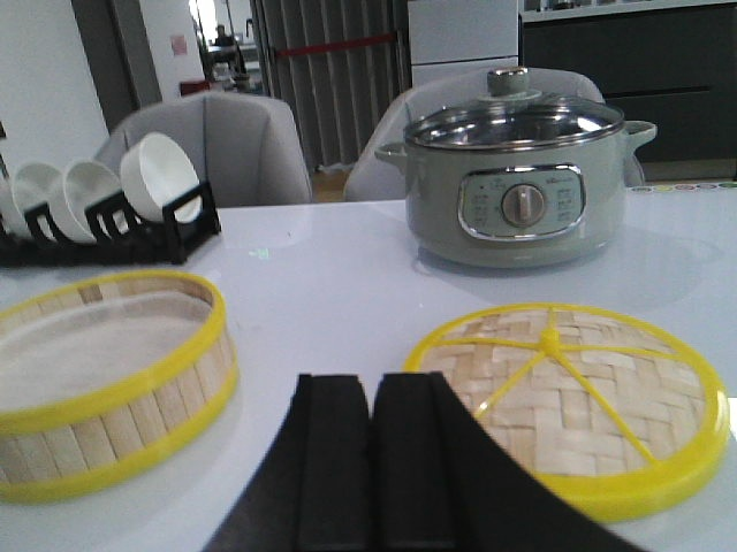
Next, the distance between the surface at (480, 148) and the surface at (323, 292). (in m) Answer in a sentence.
The surface at (323, 292) lies at a distance from the surface at (480, 148) of about 0.226 metres.
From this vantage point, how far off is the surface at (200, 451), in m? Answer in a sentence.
The distance between the camera and the surface at (200, 451) comes out to 0.410 metres.
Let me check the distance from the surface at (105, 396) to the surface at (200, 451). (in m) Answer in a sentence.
distance from the surface at (105, 396) to the surface at (200, 451) is roughly 0.080 metres
